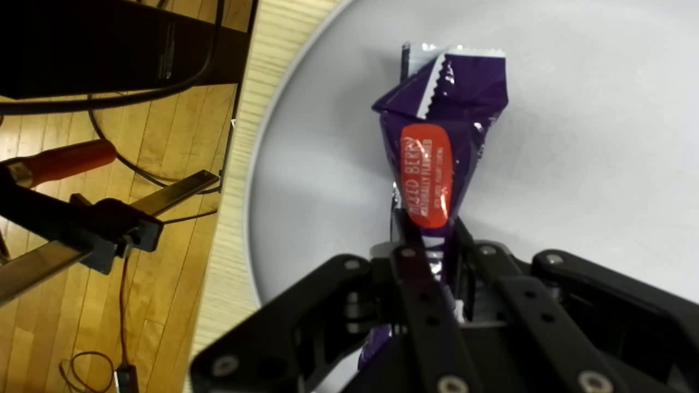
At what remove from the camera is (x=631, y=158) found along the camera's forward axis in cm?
17.3

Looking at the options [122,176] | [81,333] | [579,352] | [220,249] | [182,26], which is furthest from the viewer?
[81,333]

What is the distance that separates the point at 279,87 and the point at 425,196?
8.4 centimetres

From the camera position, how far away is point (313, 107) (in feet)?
0.59

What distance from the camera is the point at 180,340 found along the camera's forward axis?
1133mm

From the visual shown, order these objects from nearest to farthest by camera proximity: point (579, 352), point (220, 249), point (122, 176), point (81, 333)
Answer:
point (579, 352) → point (220, 249) → point (122, 176) → point (81, 333)

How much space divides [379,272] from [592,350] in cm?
6.2

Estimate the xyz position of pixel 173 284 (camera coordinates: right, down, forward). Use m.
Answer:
(-0.483, 0.236, 1.081)

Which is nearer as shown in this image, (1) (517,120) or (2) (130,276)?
(1) (517,120)

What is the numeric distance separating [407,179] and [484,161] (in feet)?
0.19

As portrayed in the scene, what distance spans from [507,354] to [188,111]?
96.2 cm

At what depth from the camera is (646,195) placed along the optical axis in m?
0.18

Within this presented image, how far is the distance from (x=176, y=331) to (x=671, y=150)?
47.69 inches

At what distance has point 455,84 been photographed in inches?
5.04

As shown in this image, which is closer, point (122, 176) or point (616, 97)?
point (616, 97)

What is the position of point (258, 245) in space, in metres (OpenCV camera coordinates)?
(-0.047, 0.024, 0.199)

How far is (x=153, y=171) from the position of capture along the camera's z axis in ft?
3.21

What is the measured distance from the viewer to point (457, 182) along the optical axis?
137 millimetres

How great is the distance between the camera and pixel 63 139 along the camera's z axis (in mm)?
988

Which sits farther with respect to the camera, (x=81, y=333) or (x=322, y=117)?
(x=81, y=333)

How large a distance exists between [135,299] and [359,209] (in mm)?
1128

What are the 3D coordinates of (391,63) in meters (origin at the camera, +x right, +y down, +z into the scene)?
(0.017, -0.057, 0.171)

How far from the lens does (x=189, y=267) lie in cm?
106.4
